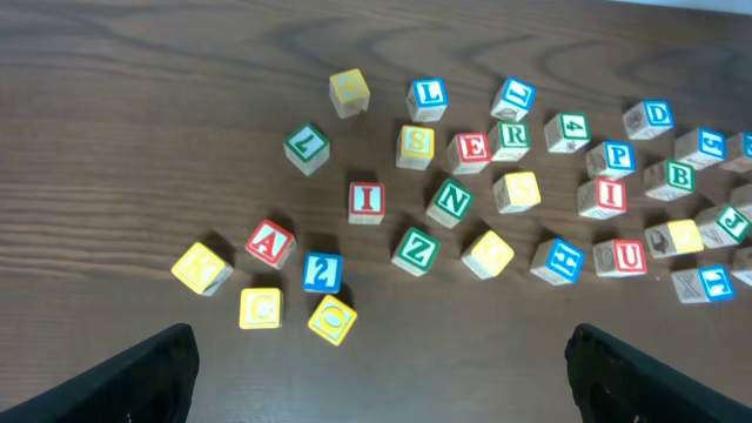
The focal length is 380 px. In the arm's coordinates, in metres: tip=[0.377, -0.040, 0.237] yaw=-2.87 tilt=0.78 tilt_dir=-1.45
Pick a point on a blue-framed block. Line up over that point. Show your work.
Blue-framed block: at (322, 268)
Spot straight below the gripper: (336, 338)
Gap right in the picture ≈ -0.014 m
Gap up in the picture ≈ 0.054 m
Picture right, in the arm's axes = (cos(yaw), sin(yaw)) = (cos(-2.87), sin(-2.87)) = (-0.963, -0.268)
Picture up, in the arm's axes = (-sin(yaw), cos(yaw)) = (0.268, -0.963)
Move = gap right * picture right + gap up * picture up = -0.014 * (-0.963, -0.268) + 0.054 * (0.268, -0.963) = (0.028, -0.048) m
Goal = tip + move = (0.377, -0.040) + (0.028, -0.048) = (0.405, -0.088) m
Distance to move = sqrt(0.028^2 + (-0.048)^2) = 0.056 m
Already lined up (within 0.02 m)? 0.056 >= 0.02, so no
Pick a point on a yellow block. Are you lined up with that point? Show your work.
Yellow block: at (333, 319)
Spot straight below the gripper: (336, 338)
Gap right in the picture ≈ -0.004 m
Gap up in the picture ≈ 0.013 m
Picture right, in the arm's axes = (cos(yaw), sin(yaw)) = (cos(-2.87), sin(-2.87)) = (-0.963, -0.268)
Picture up, in the arm's axes = (-sin(yaw), cos(yaw)) = (0.268, -0.963)
Move = gap right * picture right + gap up * picture up = -0.004 * (-0.963, -0.268) + 0.013 * (0.268, -0.963) = (0.007, -0.011) m
Goal = tip + move = (0.377, -0.040) + (0.007, -0.011) = (0.384, -0.051) m
Distance to move = sqrt(0.007^2 + (-0.011)^2) = 0.013 m
Lined up (within 0.02 m)? 0.013 < 0.02, so yes
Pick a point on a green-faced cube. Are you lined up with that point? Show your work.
Green-faced cube: at (414, 257)
Spot straight below the gripper: (336, 338)
Gap right in the picture ≈ 0.062 m
Gap up in the picture ≈ 0.065 m
Picture right, in the arm's axes = (cos(yaw), sin(yaw)) = (cos(-2.87), sin(-2.87)) = (-0.963, -0.268)
Picture up, in the arm's axes = (-sin(yaw), cos(yaw)) = (0.268, -0.963)
Move = gap right * picture right + gap up * picture up = 0.062 * (-0.963, -0.268) + 0.065 * (0.268, -0.963) = (-0.042, -0.079) m
Goal = tip + move = (0.377, -0.040) + (-0.042, -0.079) = (0.335, -0.119) m
Distance to move = sqrt((-0.042)^2 + (-0.079)^2) = 0.089 m
Lined up (within 0.02 m)? 0.089 >= 0.02, so no
